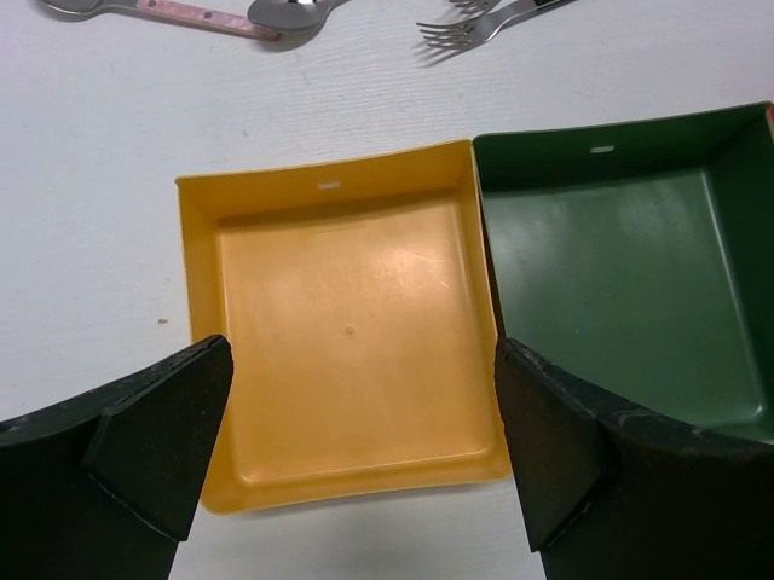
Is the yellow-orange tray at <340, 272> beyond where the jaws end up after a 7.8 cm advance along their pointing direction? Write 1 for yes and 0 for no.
1

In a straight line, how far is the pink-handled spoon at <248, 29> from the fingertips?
About 32.9 cm

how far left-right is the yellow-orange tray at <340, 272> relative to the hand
Left 2.2 cm

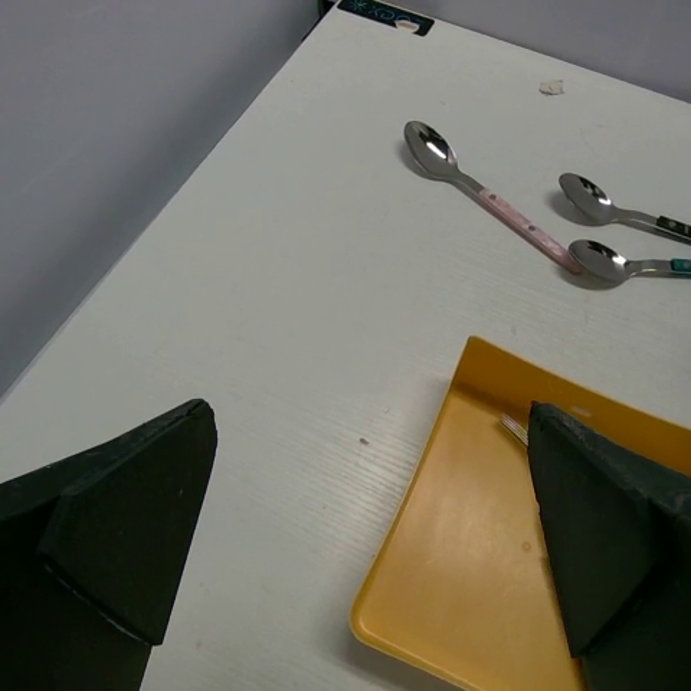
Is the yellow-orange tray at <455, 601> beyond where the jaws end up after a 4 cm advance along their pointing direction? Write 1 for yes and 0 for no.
0

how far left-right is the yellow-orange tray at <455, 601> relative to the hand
Right 4.8 cm

